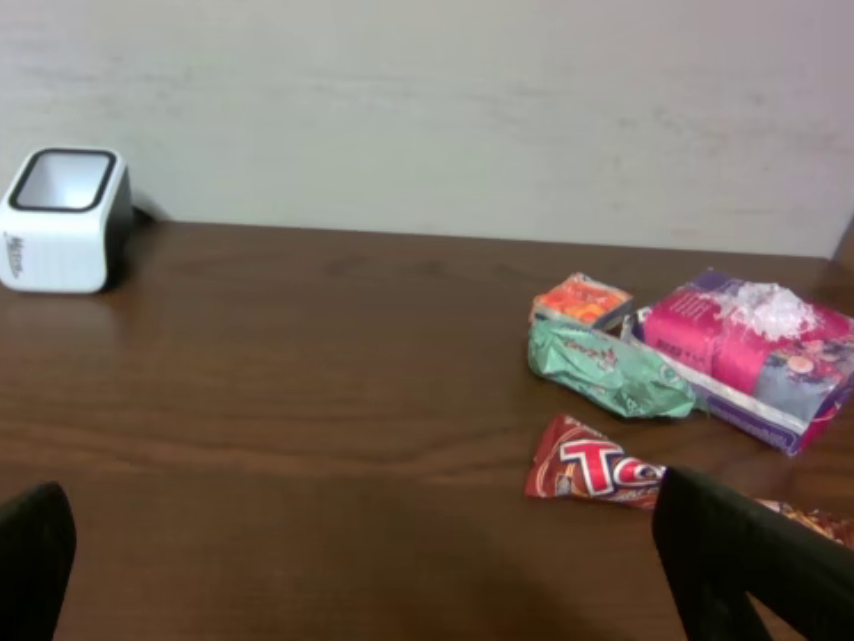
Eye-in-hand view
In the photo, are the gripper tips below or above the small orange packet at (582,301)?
Below
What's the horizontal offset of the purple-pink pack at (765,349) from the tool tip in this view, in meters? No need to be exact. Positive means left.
-0.26
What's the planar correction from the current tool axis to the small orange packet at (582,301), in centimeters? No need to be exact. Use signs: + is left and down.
[-18, 10]
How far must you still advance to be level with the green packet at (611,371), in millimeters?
264
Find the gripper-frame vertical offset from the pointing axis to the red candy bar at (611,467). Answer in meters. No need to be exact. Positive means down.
0.13
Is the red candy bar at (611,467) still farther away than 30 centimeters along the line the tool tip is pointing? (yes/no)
No
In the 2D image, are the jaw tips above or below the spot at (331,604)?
Above
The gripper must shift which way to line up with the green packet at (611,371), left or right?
right
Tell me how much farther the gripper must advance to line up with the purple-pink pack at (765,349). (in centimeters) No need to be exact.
25
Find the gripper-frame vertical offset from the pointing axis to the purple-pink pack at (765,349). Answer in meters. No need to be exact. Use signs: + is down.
0.10
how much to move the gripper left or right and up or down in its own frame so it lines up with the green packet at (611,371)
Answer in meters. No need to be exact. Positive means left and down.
[-0.17, 0.12]
